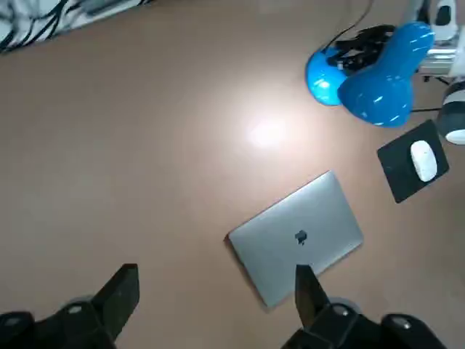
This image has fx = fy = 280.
Question: how much further does the gripper need to advance to be level with the lampshade at 376,94
Answer: Roughly 0.267 meters

Question: Using the camera on my hand, how far up or down is the lampshade at 376,94 from where I point?
Answer: Up by 0.139 meters

Question: How far must the arm move sideways so the gripper is aligned with the lampshade at 376,94?
Answer: Right by 0.208 meters

